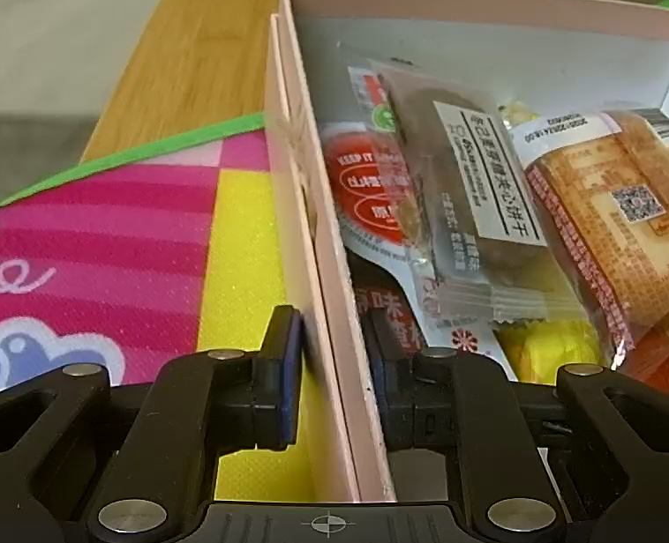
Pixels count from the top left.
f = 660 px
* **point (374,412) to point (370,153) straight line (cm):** 11.0
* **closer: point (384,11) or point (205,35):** point (384,11)
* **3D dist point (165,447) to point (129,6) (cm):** 49.9
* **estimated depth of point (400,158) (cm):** 19.1
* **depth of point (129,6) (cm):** 48.9
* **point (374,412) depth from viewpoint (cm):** 10.2
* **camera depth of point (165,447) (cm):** 7.4
